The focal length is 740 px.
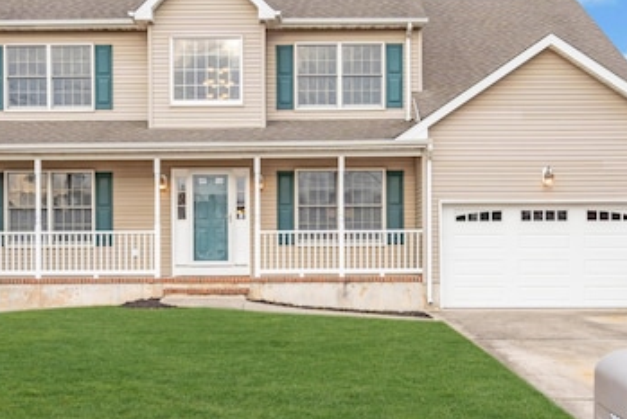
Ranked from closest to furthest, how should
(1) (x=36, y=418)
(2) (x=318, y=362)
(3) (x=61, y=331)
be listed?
(1) (x=36, y=418) < (2) (x=318, y=362) < (3) (x=61, y=331)

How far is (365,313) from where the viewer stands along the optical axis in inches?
538

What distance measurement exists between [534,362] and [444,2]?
13947mm

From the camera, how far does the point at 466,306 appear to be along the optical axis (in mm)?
15277

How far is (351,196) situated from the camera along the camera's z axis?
1665cm

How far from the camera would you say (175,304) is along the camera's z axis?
13.9 metres

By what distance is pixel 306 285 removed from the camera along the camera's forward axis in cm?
1521

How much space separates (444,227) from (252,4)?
6.43 m

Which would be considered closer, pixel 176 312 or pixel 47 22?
pixel 176 312

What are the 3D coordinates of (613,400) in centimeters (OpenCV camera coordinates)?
(107, 68, 263)

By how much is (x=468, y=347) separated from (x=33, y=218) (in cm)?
1089

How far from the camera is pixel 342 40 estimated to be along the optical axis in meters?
17.1

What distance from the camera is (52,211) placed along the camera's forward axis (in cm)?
1657

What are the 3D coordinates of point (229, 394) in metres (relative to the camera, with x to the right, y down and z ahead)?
(-0.78, 1.72, 6.78)

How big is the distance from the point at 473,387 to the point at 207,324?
5179mm

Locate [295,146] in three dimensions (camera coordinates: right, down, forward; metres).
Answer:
(-0.37, -1.27, 15.22)

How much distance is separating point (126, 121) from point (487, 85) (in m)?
7.95

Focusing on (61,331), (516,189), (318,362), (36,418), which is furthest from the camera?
(516,189)

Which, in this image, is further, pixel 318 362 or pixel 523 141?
pixel 523 141

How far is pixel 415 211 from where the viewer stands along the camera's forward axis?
16.5 meters

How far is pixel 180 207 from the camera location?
16.5 m

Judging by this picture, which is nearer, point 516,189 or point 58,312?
point 58,312

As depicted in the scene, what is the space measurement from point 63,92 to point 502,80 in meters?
9.65
